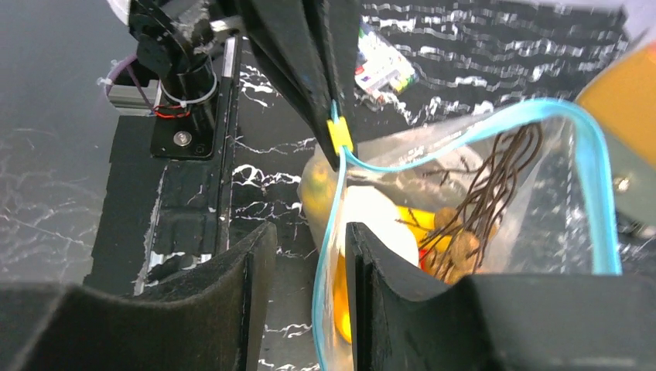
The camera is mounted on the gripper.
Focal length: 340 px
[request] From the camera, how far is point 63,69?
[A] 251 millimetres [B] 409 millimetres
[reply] B
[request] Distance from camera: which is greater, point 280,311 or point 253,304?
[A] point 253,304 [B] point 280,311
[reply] B
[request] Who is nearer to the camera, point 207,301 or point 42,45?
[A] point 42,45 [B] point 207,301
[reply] B
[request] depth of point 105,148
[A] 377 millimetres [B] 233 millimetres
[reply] A
